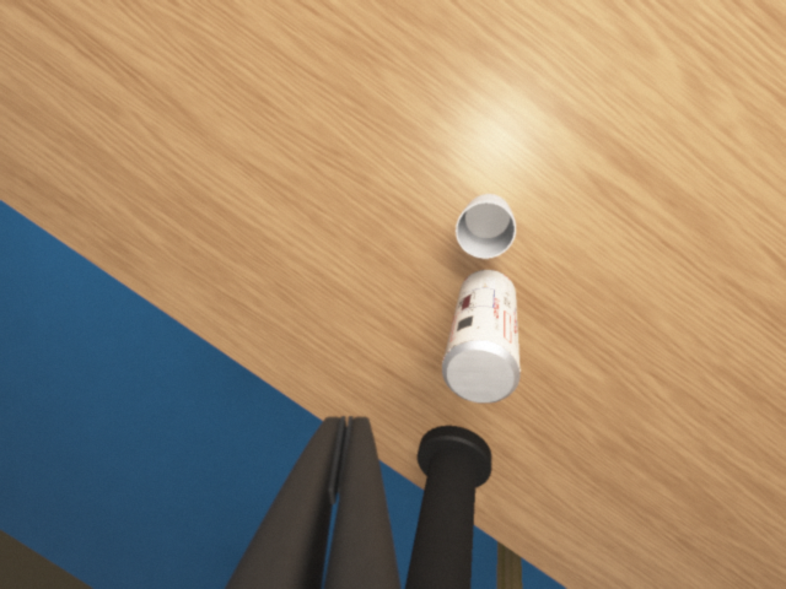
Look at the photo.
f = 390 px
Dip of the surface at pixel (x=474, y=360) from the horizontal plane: 0 degrees
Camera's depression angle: 60 degrees
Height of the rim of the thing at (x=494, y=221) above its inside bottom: 0.041m
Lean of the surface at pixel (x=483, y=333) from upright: 0 degrees
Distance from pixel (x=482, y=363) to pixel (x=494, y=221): 0.145m
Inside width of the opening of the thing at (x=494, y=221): 0.045m
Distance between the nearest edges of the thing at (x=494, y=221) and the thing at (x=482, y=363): 0.026m
